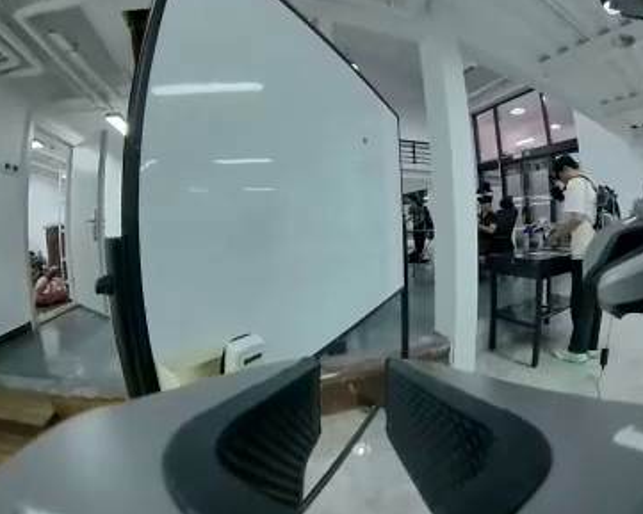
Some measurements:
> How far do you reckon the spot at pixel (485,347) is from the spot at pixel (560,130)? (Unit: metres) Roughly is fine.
5.99m
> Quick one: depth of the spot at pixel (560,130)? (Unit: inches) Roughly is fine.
174in
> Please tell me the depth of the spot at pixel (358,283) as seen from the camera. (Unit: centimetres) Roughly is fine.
89cm
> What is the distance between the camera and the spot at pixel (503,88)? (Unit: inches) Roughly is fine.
199in
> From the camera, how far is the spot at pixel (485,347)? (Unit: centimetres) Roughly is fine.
211cm
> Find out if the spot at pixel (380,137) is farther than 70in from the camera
nope
